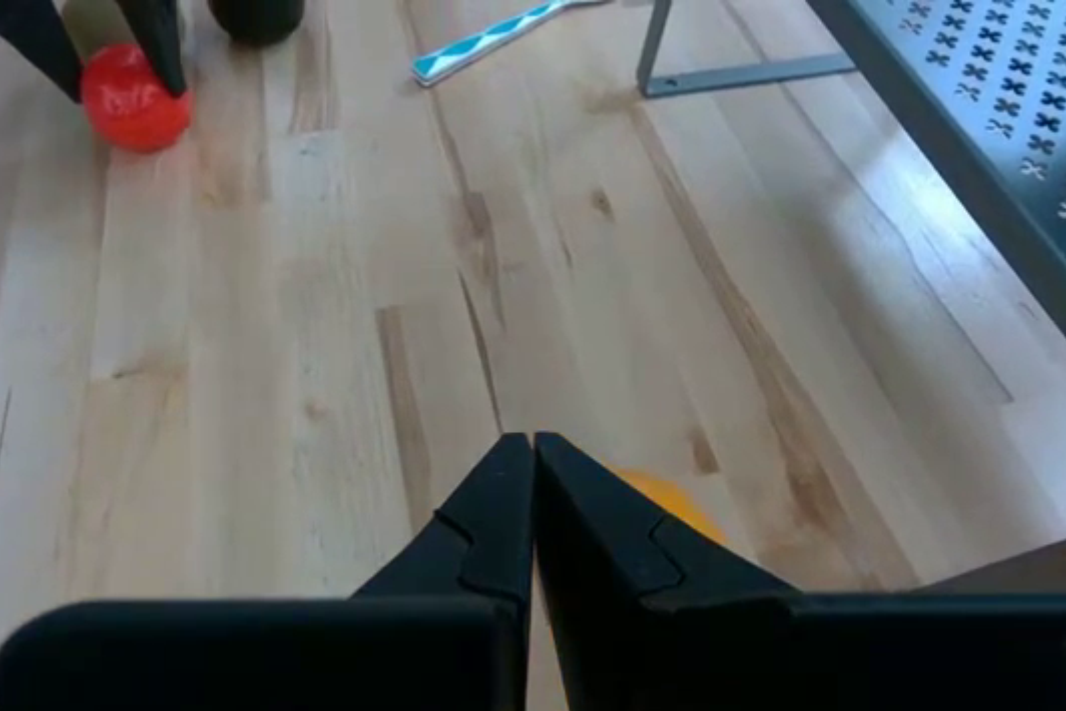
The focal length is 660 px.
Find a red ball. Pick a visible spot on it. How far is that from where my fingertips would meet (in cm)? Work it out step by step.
Where the fingertips would meet: at (545, 468), depth ≈ 10.9 cm
Red ball: at (139, 119), depth ≈ 34.0 cm
Ahead = object depth − fingertip depth = 34.0 − 10.9 = 23.1 cm
Right of the fingertips ≈ -19.0 cm
Down from the fingertips ≈ -14.3 cm
Total distance = √(ahead² + right² + down²) = √(23.1² + (-19.0)² + (-14.3)²) = 33.2 cm
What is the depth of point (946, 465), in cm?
27.7
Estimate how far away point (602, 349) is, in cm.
30.4
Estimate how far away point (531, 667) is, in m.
0.236
